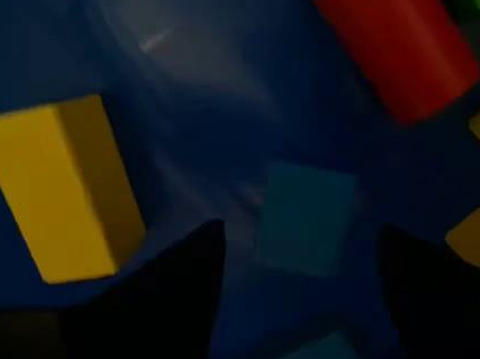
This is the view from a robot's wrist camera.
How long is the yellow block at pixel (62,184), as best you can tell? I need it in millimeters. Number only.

61

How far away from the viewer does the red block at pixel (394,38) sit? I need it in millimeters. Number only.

109

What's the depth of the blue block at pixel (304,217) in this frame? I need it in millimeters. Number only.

139

